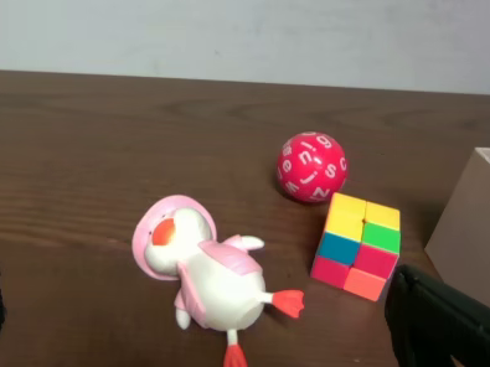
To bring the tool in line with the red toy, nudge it right.
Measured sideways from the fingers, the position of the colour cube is 12 centimetres to the right.
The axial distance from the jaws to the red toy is 23 centimetres.
